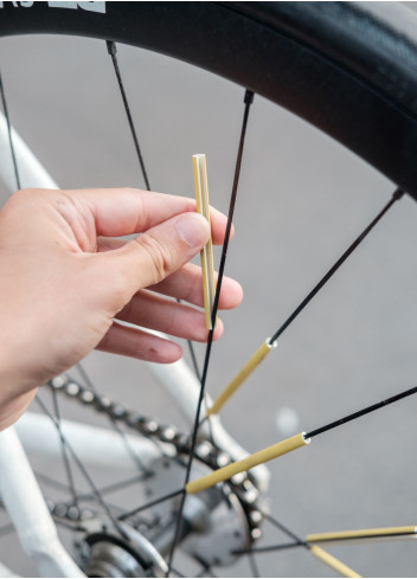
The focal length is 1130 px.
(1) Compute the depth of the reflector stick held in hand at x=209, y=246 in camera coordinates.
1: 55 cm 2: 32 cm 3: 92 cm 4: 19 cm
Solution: 1: 55 cm
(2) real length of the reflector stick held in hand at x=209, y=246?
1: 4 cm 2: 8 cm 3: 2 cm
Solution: 2: 8 cm
